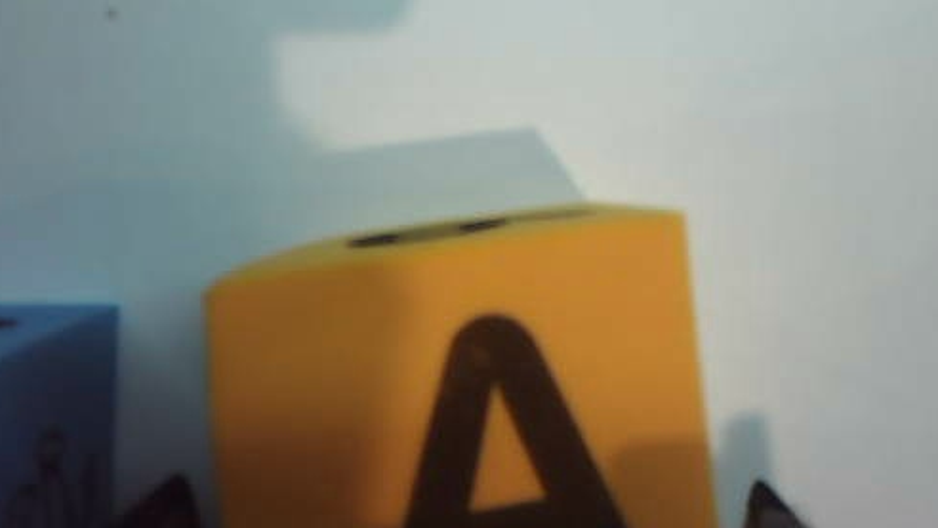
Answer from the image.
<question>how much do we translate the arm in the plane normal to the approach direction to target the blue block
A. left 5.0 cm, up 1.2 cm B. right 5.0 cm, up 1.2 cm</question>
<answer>A</answer>
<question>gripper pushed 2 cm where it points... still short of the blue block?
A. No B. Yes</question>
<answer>A</answer>
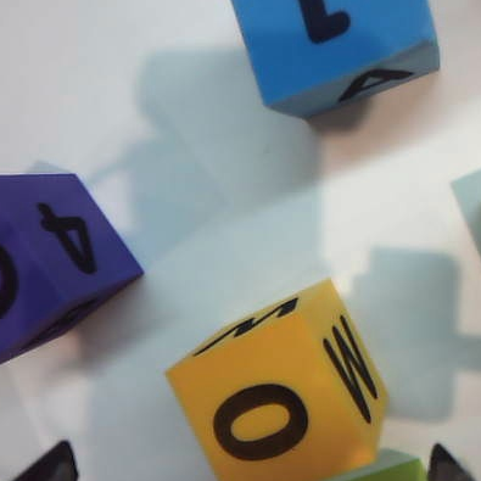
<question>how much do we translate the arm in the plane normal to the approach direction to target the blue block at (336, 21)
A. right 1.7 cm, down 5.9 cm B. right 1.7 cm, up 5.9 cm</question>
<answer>B</answer>
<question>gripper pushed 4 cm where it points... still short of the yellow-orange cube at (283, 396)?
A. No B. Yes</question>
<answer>B</answer>
